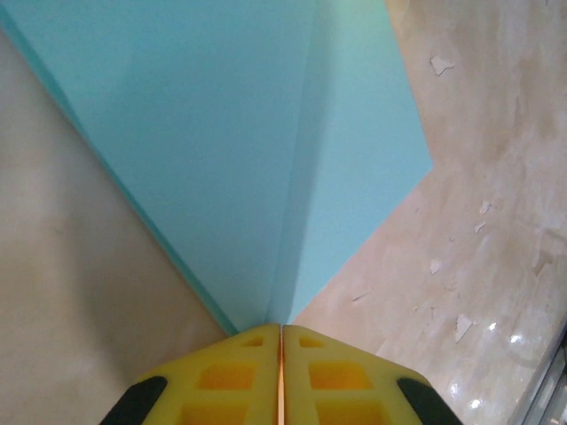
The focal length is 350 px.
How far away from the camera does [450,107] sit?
13.9cm

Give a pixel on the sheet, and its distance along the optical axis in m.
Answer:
[222,133], 0.080 m

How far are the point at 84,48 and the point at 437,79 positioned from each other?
0.119 meters

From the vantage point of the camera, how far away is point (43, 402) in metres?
0.063

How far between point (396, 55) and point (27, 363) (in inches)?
5.00

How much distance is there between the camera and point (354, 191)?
109mm

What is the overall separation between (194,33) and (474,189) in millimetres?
137

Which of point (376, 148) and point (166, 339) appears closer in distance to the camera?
point (166, 339)

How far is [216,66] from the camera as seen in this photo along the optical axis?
0.256 ft

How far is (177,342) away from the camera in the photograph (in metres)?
0.078

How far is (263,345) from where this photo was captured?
0.078 meters

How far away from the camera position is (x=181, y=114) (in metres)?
0.074

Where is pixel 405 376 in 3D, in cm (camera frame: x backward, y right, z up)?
(-6.5, 2.3, -3.1)

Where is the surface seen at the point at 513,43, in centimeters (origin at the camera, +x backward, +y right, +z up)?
(-16.8, 11.0, 8.1)

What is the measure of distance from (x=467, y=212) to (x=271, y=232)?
106 millimetres

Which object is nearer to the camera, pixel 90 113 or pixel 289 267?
pixel 90 113

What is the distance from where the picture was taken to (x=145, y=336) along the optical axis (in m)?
0.074

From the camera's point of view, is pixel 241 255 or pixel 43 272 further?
pixel 241 255
